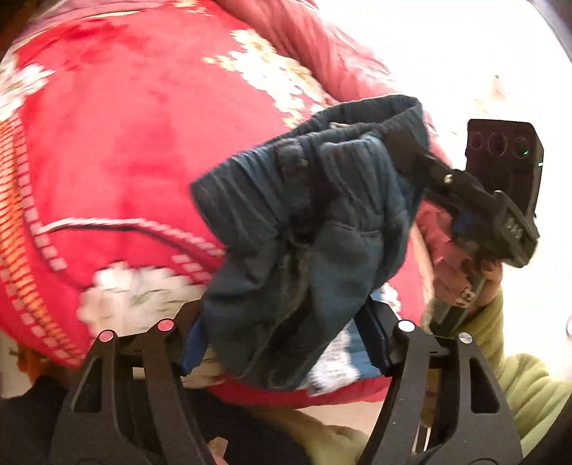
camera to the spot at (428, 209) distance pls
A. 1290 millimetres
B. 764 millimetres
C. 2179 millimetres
B
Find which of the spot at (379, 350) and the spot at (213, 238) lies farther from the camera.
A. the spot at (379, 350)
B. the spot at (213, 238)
B
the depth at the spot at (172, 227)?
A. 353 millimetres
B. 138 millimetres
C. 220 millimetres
B
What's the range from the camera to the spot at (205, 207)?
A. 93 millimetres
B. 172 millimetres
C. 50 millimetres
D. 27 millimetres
A
